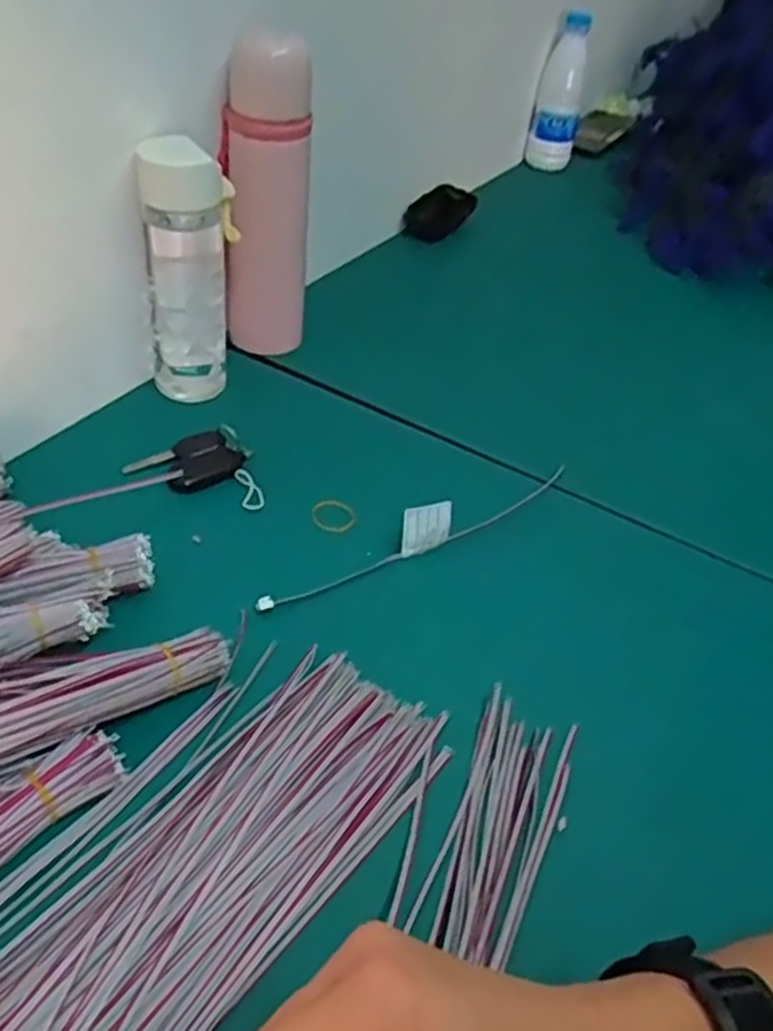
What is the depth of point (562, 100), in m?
1.06
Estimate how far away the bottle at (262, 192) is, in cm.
67.5
